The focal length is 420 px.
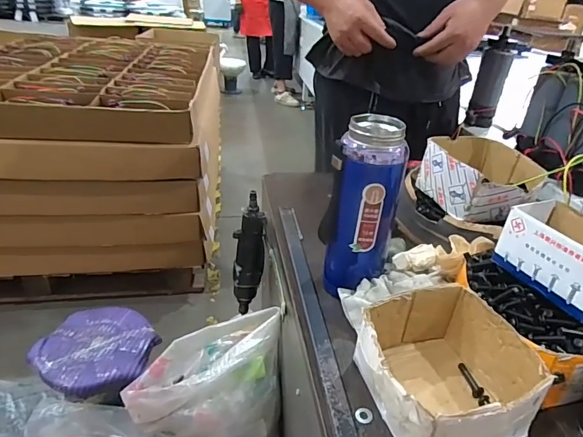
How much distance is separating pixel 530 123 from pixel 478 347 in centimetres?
58.2

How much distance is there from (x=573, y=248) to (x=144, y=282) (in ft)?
4.37

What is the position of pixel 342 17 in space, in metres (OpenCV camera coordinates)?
(0.098, -0.379, 0.790)

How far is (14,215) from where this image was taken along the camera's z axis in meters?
1.37

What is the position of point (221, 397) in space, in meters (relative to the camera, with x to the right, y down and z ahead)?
(-0.102, 0.264, 0.629)

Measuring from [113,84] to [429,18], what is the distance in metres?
0.99

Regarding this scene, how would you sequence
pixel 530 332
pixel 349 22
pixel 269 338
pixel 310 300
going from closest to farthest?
pixel 530 332, pixel 310 300, pixel 269 338, pixel 349 22

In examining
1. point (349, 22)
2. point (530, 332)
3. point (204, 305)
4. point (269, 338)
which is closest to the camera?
point (530, 332)

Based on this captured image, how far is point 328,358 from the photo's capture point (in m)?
0.44

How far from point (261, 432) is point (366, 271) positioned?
1.081 feet

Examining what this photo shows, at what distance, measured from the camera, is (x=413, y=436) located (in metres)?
0.33

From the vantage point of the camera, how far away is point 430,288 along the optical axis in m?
0.43

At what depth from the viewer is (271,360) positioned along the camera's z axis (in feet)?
2.16

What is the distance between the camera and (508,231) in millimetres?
442

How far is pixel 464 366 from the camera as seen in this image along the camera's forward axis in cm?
43.8

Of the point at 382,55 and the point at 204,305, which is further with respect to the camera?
the point at 204,305

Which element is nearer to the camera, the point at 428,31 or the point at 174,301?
the point at 428,31

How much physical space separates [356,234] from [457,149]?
0.33 m

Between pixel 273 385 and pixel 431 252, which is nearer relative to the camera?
pixel 431 252

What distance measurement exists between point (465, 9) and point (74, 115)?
3.361 feet

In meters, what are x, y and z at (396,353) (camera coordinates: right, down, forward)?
(0.116, 0.149, 0.458)

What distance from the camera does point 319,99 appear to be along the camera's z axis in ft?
3.32

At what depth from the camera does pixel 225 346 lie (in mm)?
701
